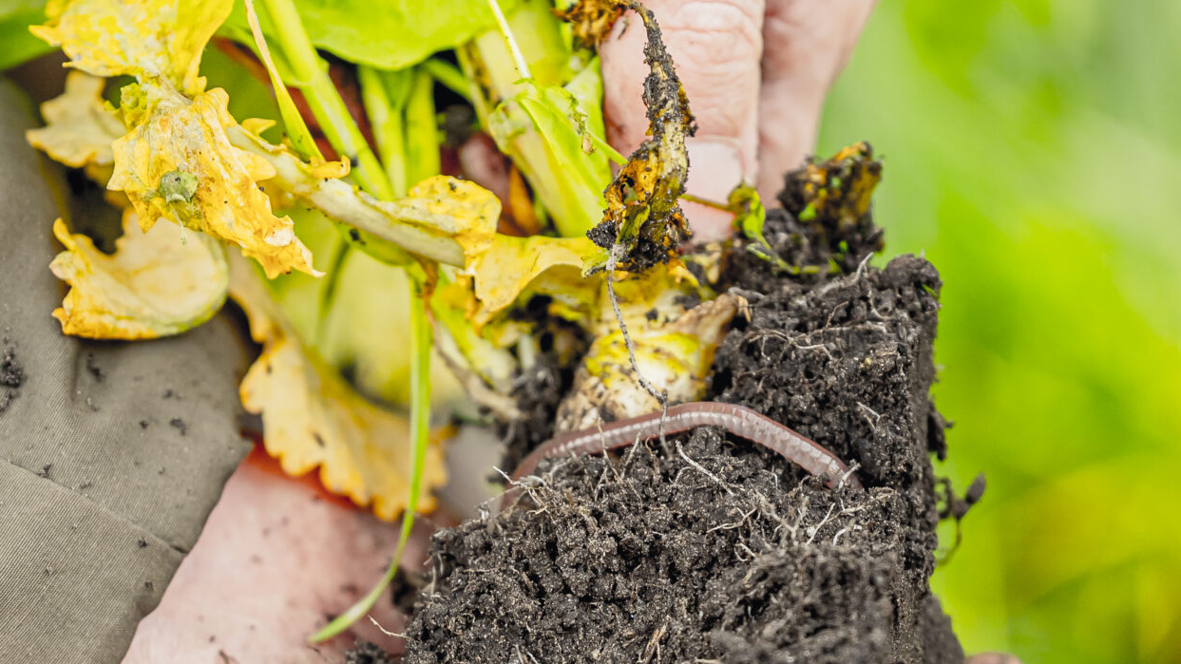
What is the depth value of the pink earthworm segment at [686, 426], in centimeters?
26 cm
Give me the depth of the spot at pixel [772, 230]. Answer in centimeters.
27 cm
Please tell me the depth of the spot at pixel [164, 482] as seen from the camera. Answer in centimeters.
26 cm
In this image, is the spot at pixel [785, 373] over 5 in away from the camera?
yes
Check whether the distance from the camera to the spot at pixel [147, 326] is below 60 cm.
yes
